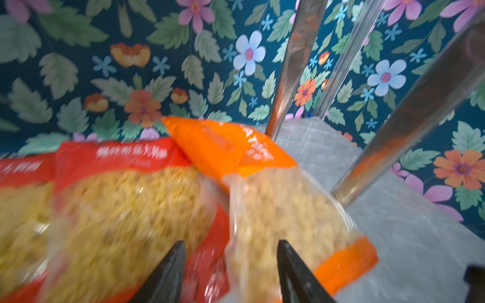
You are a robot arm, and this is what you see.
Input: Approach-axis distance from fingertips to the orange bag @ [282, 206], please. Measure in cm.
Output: Roughly 8.0 centimeters.
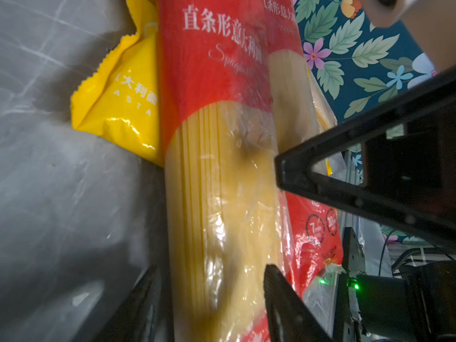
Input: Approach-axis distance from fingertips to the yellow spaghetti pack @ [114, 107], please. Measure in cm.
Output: Roughly 3.4 centimeters.
